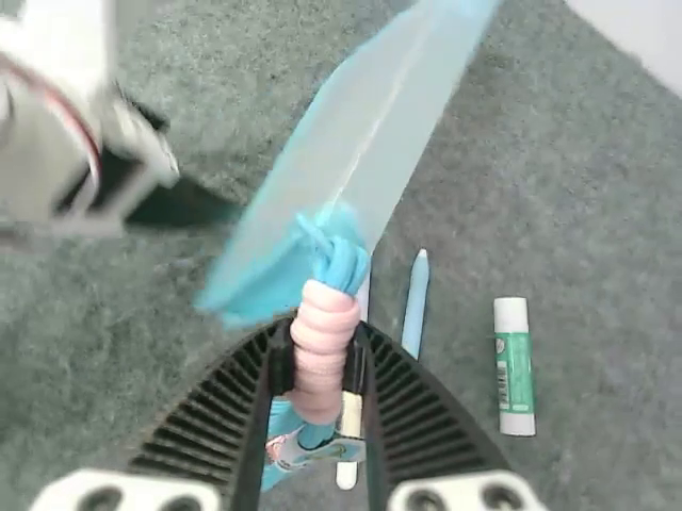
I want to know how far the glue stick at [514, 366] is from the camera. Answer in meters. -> 0.288 m
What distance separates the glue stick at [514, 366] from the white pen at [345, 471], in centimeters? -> 11.5 cm
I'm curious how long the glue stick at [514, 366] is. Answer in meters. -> 0.081 m
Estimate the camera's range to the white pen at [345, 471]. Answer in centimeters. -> 26.5 cm
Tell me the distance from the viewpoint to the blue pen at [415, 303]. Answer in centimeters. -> 29.6 cm
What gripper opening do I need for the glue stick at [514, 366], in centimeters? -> 2.0 cm
